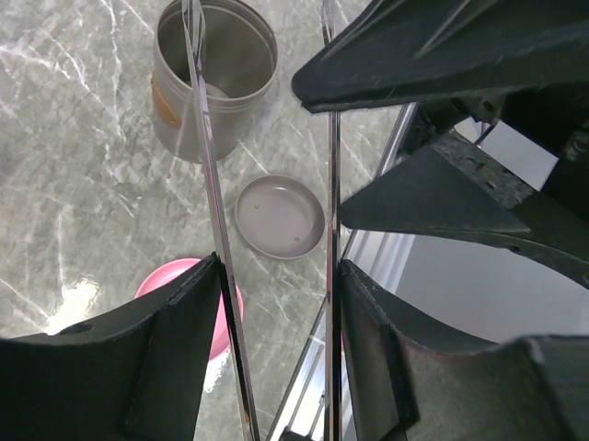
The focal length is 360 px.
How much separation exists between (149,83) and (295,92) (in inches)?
15.33

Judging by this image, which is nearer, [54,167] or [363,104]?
[363,104]

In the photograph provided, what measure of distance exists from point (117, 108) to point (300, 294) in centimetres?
30.9

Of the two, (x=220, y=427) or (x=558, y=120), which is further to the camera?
(x=220, y=427)

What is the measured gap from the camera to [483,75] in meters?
0.085

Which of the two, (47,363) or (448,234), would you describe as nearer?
(47,363)

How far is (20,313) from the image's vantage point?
34.4 centimetres

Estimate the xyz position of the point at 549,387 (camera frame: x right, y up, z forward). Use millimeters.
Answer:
(23, -15, 31)

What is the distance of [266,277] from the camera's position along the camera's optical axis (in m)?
0.441

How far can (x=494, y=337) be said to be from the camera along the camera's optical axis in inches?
21.80

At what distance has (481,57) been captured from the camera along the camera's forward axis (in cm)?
8.4

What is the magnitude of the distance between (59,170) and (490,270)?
2.009ft

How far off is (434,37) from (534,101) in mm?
91

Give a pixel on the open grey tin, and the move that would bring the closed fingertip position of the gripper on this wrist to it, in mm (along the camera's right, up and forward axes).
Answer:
(176, 110), offset (-100, 120, 176)

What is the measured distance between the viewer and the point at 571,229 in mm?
143

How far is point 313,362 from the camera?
444 mm

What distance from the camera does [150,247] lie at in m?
0.398

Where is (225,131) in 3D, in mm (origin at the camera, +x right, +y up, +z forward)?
(-68, 90, 357)
